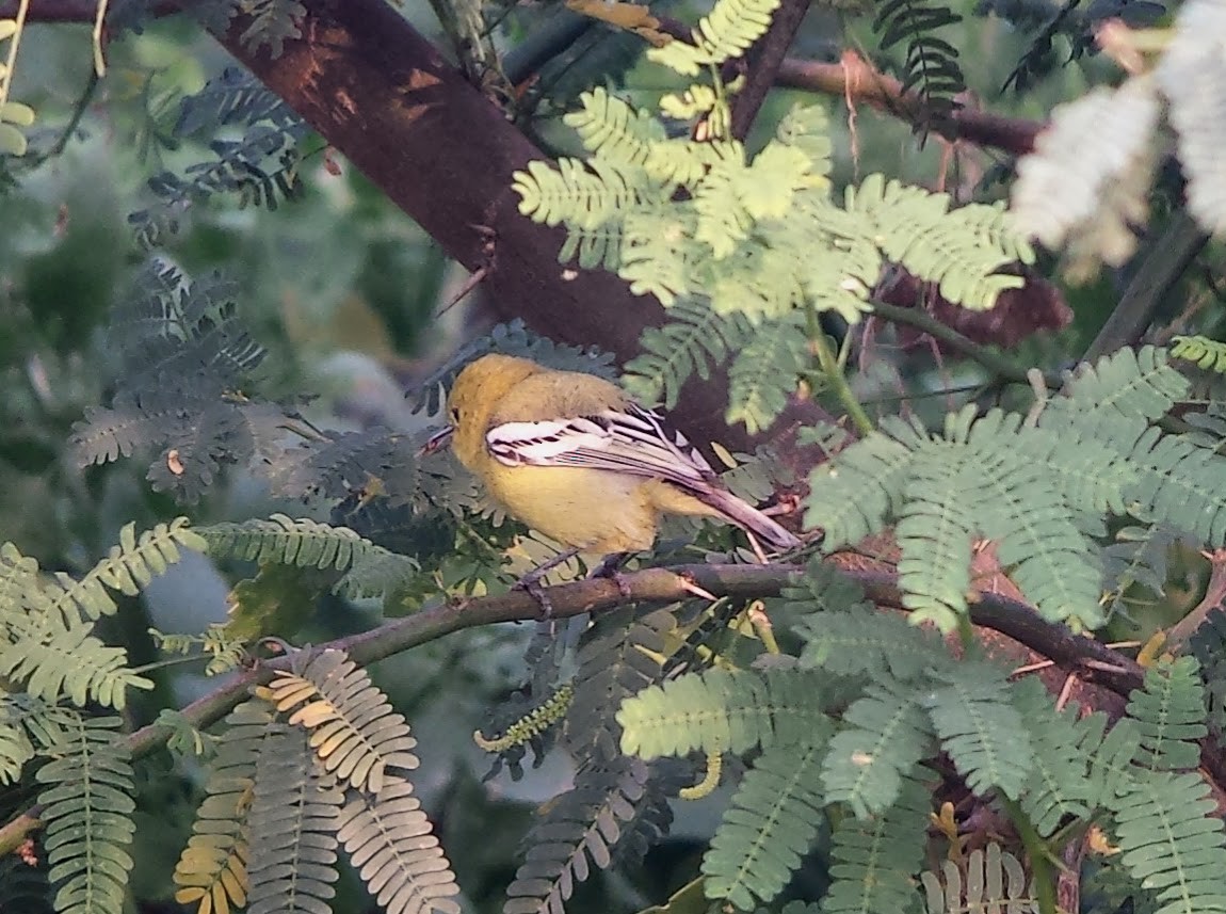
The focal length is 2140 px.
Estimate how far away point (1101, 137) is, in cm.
41.6
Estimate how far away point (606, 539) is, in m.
0.677
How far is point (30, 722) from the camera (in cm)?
50.6
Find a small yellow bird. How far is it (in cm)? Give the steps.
Pixel: (582, 457)
Opposite edges: (450, 401), (795, 545)
Apparent span = √((795 - 450)² + (545 - 401)²) = 374 px
Physical span ≈ 12.0 cm
Depth = focal length × physical span / apparent span = 2140 × 12.0 / 374 = 68.7 cm
